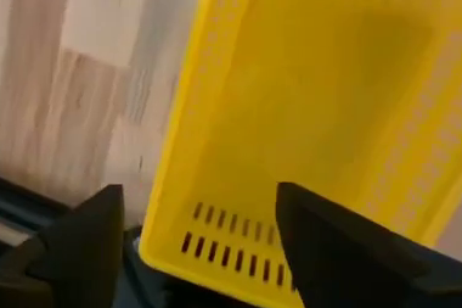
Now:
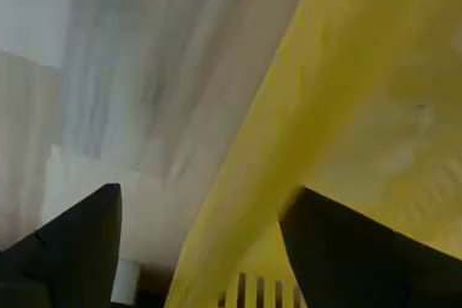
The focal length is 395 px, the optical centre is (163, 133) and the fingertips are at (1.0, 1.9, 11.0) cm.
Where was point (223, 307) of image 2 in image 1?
[197, 219]
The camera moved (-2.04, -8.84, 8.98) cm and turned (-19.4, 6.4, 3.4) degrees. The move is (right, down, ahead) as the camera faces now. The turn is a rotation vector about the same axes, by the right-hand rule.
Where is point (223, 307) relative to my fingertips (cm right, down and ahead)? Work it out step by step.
Same point in image 1: (197, 219)
Lens distortion: small
Without the rotation = (197, 219) rotated by (19.4, -6.4, -3.4) degrees = (153, 83)
Disparity in y = 83 - 307 = -224 px
Pixels from centre = 83 - 133 = -50 px
Depth = (focal length * move down - pixels from centre * move ahead) / disparity = (395 * (-8.84) - (-50) * 8.98) / (-224) = (-3491.8 - (-449)) / (-224) = -3042.8 / (-224) = 13.6 cm
Right of the camera = (x - centre x) * depth / focal length = (223 - 163) * 13.6 / 395 = 2.1 cm
Down from the camera = (y - centre y) * depth / focal length = (307 - 133) * 13.6 / 395 = 6.0 cm
From the fingertips = (right, down, depth) - fingertips = (2.1, 6.0, 13.6) - (1.0, 1.9, 11.0) = (1.1, 4.1, 2.6) cm
Between the fingers? no
